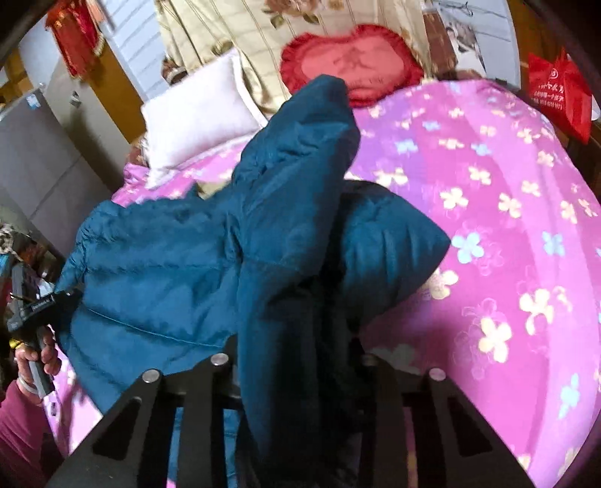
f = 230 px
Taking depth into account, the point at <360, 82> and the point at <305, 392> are 28.9 inches apart.
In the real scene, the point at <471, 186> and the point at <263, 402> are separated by 12.5 inches, point to point.
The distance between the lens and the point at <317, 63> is 21.2 inches.
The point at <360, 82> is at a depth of 20.0 inches.
